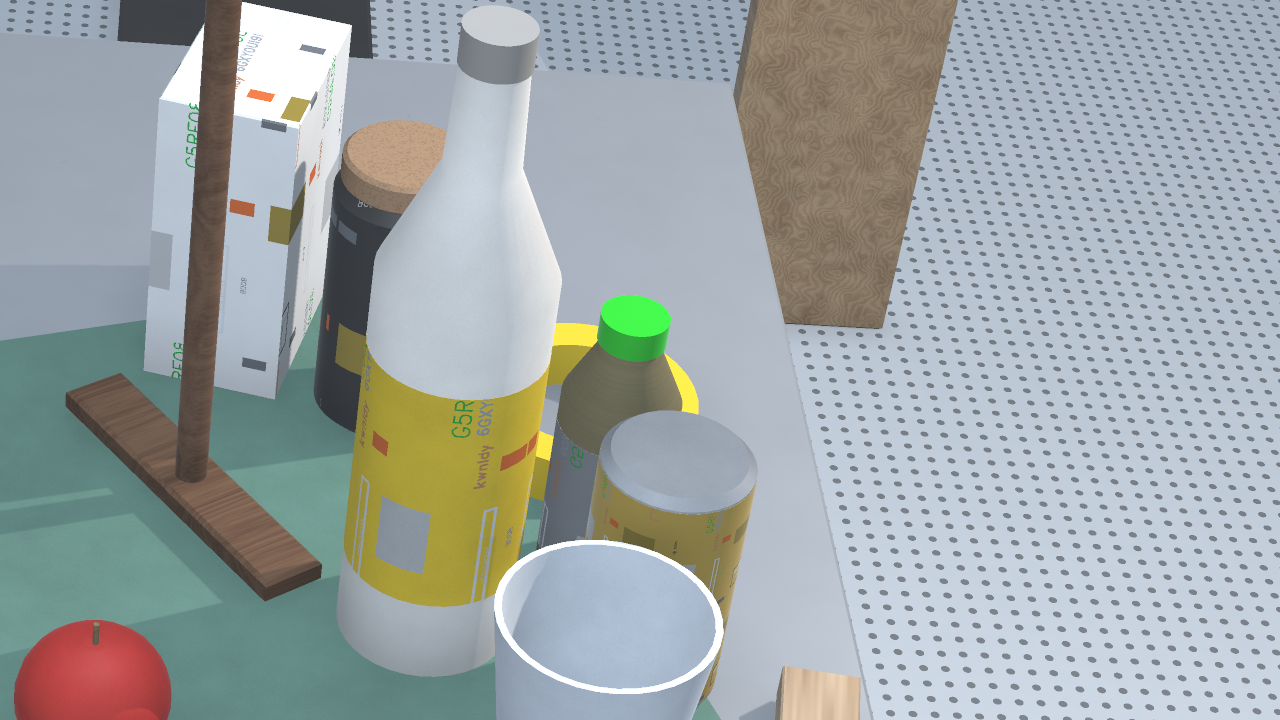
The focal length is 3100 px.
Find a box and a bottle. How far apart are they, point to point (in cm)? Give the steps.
Box: pixel (261, 197), depth ≈ 139.9 cm
Bottle: pixel (453, 378), depth ≈ 123.1 cm
Difference in the image plane ≈ 12.6 cm
Depth difference = 139.9 - 123.1 = 16.8 cm
Distance = √(difference in the image plane² + depth difference²) = √(12.6² + 16.8²) = 21.0 cm
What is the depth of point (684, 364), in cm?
153.7
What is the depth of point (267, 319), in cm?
143.8
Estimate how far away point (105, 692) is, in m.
1.218
